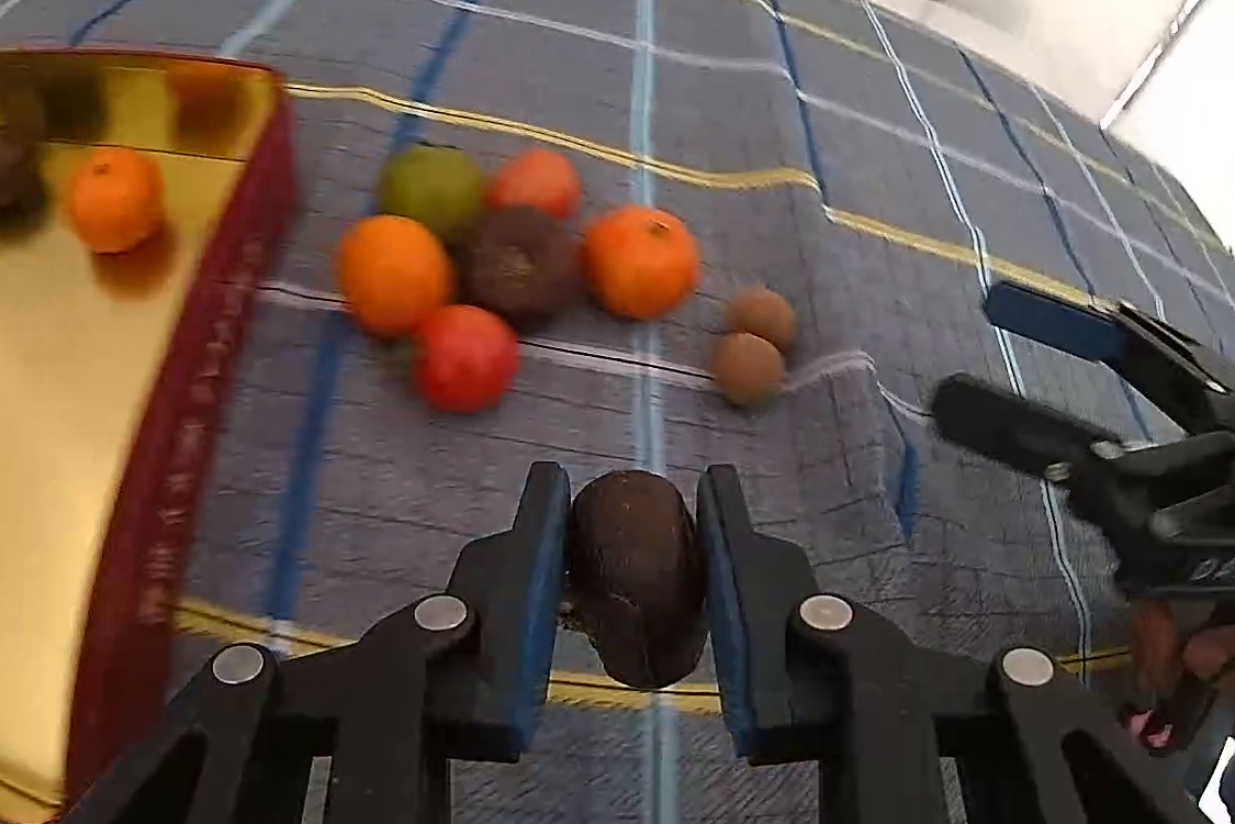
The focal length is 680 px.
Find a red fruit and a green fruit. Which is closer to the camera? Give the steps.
Red fruit: at (464, 357), depth ≈ 18.5 cm
Green fruit: at (428, 185), depth ≈ 21.6 cm
Depths: 18.5 < 21.6
Closer: red fruit
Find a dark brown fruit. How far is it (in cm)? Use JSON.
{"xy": [637, 587], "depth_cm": 10.0}
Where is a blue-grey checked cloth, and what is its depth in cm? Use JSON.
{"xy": [750, 92], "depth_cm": 37.0}
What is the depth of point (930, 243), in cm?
33.4
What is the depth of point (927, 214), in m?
0.350
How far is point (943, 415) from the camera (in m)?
0.163
